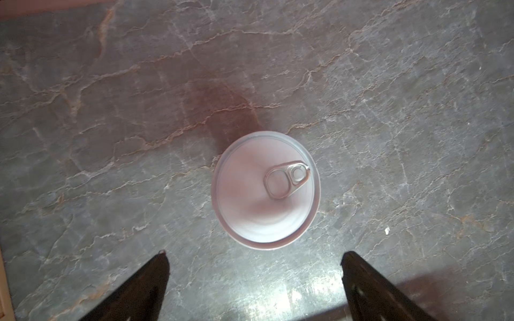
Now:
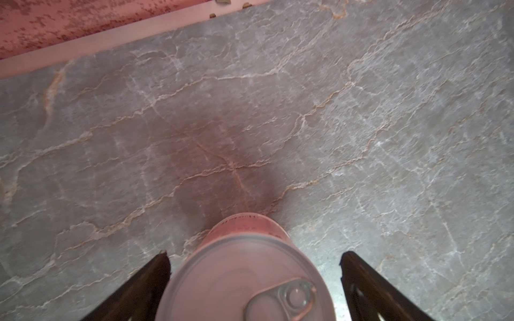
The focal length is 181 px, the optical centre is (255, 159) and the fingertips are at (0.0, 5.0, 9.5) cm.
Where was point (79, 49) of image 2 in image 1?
out of view
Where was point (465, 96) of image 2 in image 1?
[434, 71]
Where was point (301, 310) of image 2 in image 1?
[300, 181]
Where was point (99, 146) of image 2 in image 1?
[146, 78]
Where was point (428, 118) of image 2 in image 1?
[404, 85]
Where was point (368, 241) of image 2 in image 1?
[346, 171]
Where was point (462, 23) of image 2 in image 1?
[444, 9]
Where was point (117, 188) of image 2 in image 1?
[161, 113]
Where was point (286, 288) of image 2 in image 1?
[292, 167]
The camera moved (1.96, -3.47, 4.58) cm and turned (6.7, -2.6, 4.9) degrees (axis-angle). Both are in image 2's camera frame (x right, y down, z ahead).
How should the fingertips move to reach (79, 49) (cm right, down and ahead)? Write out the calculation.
Match in image 1: out of view, so can't triangulate
Depth ≈ 15.5 cm
Right of the camera ≈ -15.1 cm
Down from the camera ≈ -8.8 cm
From the fingertips = (right, down, depth) - fingertips = (-15.1, -8.8, 15.5) - (0.0, 5.0, 9.5) = (-15.1, -13.8, 6.0) cm
Would the fingertips close on that exact spot? no
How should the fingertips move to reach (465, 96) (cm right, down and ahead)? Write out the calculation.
Match in image 1: (434, 71)
Lens distortion: small, but non-square pixels can throw off triangulation
Depth ≈ 15.8 cm
Right of the camera ≈ 18.5 cm
Down from the camera ≈ -5.2 cm
From the fingertips = (right, down, depth) - fingertips = (18.5, -5.2, 15.8) - (0.0, 5.0, 9.5) = (18.5, -10.2, 6.3) cm
Would the fingertips close on that exact spot? no
